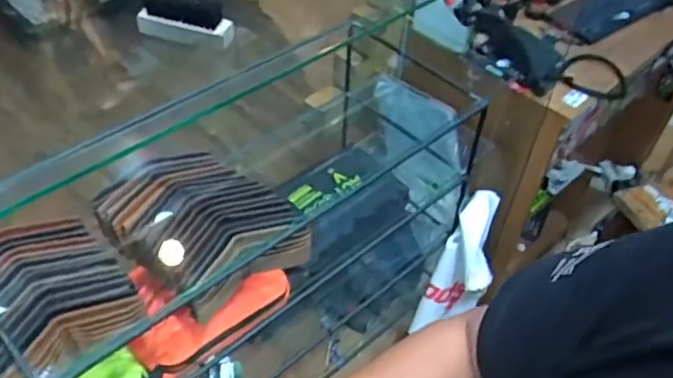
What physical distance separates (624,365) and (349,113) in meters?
1.198

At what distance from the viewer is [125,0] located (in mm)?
2332

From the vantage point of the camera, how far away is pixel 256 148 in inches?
70.58

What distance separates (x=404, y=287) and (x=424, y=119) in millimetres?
400

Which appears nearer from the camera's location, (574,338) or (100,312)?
(574,338)

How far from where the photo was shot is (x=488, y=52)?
1.357 m

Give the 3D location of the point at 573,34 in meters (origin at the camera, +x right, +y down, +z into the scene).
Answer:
(0.549, -0.357, 1.473)

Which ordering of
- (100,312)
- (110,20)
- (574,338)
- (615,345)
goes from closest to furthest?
1. (615,345)
2. (574,338)
3. (100,312)
4. (110,20)

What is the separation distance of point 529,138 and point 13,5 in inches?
84.69

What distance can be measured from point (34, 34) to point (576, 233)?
2.189 metres

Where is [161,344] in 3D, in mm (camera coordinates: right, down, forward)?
(-292, 259, 1061)

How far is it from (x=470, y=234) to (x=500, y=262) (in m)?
0.325

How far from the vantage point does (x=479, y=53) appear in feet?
4.416

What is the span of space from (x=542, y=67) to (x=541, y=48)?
7.9cm

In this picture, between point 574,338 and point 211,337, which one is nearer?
point 574,338

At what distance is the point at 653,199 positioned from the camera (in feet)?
4.944

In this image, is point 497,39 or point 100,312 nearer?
point 100,312

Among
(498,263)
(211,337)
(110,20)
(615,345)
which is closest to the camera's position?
(615,345)

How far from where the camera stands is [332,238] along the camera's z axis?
121.2 centimetres

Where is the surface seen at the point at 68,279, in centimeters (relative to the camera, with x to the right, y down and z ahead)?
(-38.0, 12.8, 90.4)

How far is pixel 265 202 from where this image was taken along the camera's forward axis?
1.004m

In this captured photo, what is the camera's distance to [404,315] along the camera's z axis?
1.548 metres

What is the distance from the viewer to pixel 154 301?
1.071 meters
